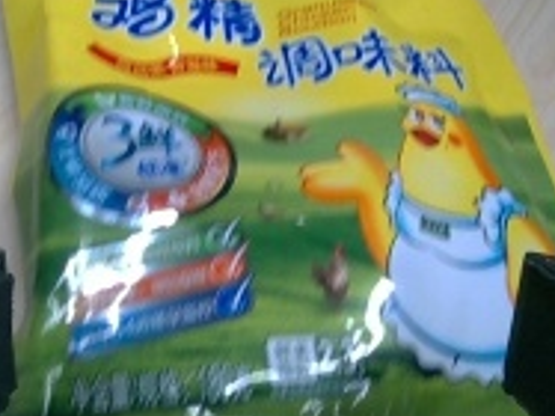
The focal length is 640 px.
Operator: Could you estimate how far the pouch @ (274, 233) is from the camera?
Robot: 13.3 centimeters from the camera.
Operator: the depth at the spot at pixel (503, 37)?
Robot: It's 22.4 centimeters away.
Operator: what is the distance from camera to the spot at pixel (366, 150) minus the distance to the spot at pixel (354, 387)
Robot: By about 2.5 centimeters.
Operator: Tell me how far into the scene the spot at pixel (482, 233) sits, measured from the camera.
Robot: Close to 14.4 centimeters.
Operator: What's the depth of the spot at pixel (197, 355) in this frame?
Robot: Approximately 12.0 centimeters.
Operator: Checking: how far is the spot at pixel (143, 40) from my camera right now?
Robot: Its depth is about 16.3 centimeters.
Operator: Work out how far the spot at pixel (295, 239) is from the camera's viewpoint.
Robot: Looks like 13.3 centimeters.
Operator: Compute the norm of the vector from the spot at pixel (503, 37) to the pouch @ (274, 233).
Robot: 13.2 centimeters
